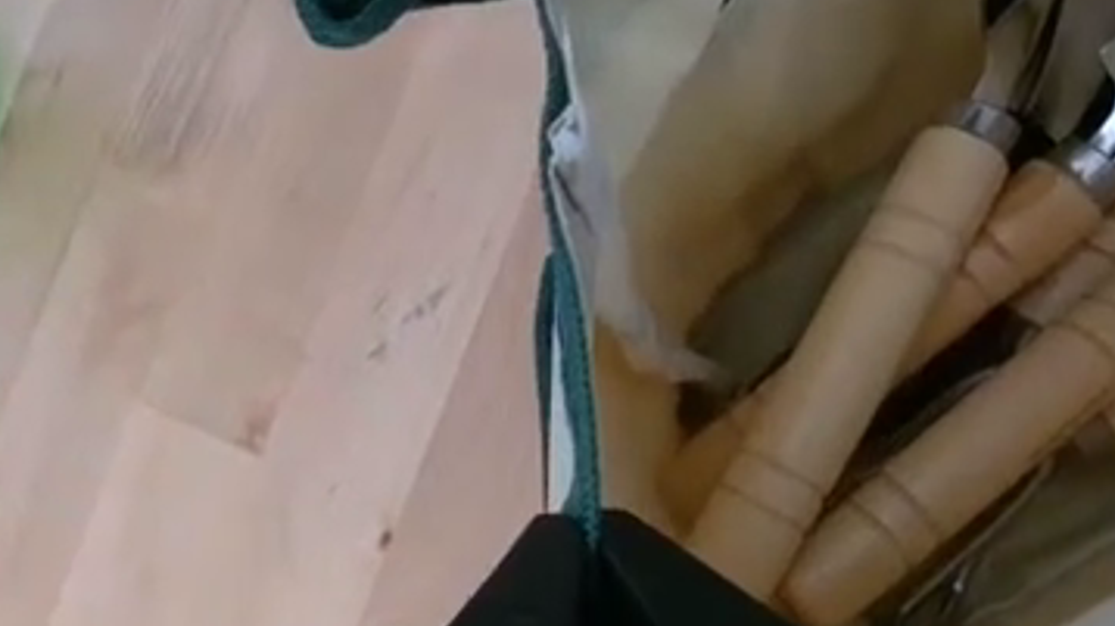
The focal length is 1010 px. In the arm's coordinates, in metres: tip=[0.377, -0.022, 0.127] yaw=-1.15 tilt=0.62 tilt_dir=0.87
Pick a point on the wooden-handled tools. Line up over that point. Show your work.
Wooden-handled tools: pixel (1038, 412)
Where the gripper would land: (699, 562)
Gap right in the picture ≈ 0.063 m
Gap up in the picture ≈ 0.024 m
Picture right, in the arm's axes = (cos(yaw), sin(yaw)) = (cos(-1.15), sin(-1.15)) = (0.408, -0.913)
Picture up, in the arm's axes = (-sin(yaw), cos(yaw)) = (0.913, 0.408)
Move = gap right × picture right + gap up × picture up = 0.063 × (0.408, -0.913) + 0.024 × (0.913, 0.408) = (0.048, -0.048) m
Target = tip + move = (0.377, -0.022) + (0.048, -0.048) = (0.425, -0.070) m
Length of the move = √(0.048² + (-0.048)²) = 0.068 m
Lined up before the move (within 0.02 m)? 0.068 ≥ 0.02, so no
